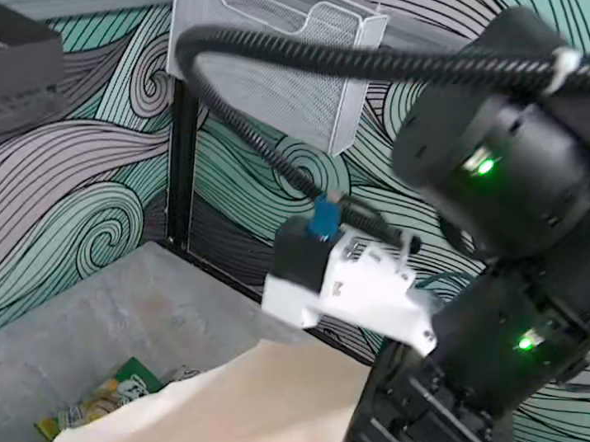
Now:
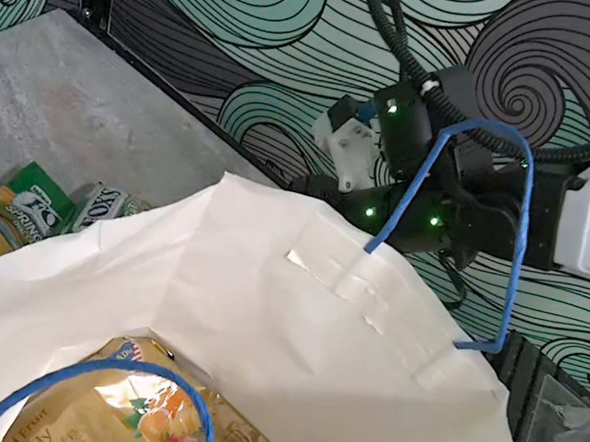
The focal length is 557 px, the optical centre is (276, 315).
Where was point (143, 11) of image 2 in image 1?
[213, 231]
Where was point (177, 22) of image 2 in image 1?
[239, 234]
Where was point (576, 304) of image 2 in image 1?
out of view
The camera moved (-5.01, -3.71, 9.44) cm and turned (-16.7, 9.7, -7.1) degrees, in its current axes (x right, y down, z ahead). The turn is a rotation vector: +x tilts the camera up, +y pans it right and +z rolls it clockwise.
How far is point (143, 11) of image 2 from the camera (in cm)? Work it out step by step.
In image 1: (213, 231)
Lens distortion: small, but non-square pixels can throw off triangulation
Depth ≈ 78.7 cm
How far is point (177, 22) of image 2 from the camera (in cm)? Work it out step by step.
In image 1: (239, 234)
Lens distortion: small, but non-square pixels can throw off triangulation
Depth ≈ 76.9 cm
